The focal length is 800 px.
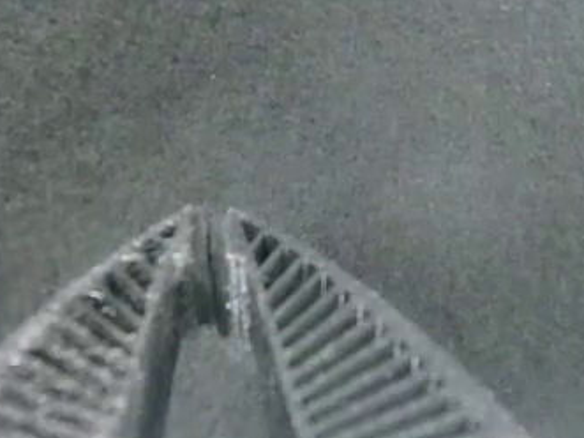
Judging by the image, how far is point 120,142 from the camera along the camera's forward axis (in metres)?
0.171

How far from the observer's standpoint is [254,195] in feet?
0.571

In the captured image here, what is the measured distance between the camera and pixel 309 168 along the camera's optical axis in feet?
0.584

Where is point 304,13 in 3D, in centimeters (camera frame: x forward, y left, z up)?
(18.7, -0.3, 4.9)

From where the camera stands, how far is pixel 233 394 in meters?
0.164

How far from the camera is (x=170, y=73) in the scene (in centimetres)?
17.7

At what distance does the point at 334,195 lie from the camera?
0.583 ft

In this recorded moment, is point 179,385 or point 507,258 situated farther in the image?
point 507,258

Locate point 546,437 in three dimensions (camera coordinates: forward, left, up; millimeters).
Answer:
(176, -53, -45)

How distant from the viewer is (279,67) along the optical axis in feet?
0.597

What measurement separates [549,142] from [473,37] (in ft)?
0.101

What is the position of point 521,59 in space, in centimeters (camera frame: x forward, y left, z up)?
(19.5, -5.6, 3.9)

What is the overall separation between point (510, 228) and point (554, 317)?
0.021 meters

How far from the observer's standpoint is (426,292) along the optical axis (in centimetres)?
17.7

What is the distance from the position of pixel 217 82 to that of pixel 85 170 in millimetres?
35

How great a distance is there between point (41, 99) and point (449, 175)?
9.2 centimetres

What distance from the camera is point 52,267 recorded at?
16.3 centimetres
